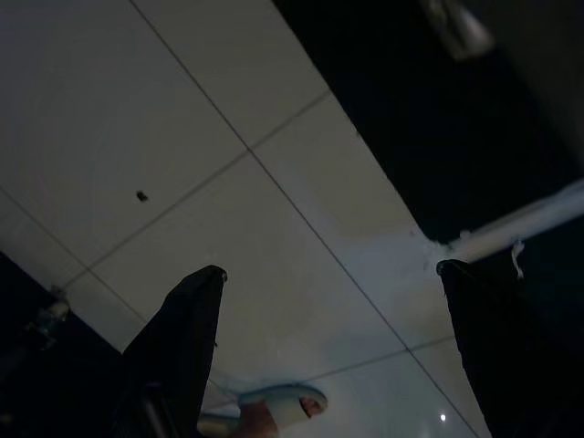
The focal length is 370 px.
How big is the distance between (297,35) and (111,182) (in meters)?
0.527

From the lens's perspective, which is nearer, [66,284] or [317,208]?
[317,208]

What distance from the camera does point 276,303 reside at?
87.9cm

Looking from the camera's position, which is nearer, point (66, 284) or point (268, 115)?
point (268, 115)

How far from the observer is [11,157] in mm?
854

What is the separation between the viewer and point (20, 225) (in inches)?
36.51

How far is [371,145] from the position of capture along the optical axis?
0.634 m

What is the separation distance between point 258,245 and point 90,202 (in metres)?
0.407

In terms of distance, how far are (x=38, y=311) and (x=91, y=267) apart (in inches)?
10.95

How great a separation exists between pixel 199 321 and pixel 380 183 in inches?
24.56

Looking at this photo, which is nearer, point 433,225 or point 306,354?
point 433,225

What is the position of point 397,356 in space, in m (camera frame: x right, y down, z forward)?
(0.246, 0.335, 0.897)

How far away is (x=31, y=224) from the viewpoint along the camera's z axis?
91.9 cm

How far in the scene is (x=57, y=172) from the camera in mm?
843

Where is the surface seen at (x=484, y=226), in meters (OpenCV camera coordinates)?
(0.333, 0.016, 0.651)

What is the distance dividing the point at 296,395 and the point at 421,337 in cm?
39.1

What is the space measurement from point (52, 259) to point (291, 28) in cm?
83.2

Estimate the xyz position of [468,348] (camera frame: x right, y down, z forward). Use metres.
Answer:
(0.045, 0.034, 0.096)

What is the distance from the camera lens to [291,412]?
1.001 m

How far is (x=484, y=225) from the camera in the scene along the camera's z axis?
0.650 m

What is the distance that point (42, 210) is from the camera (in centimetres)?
88.6
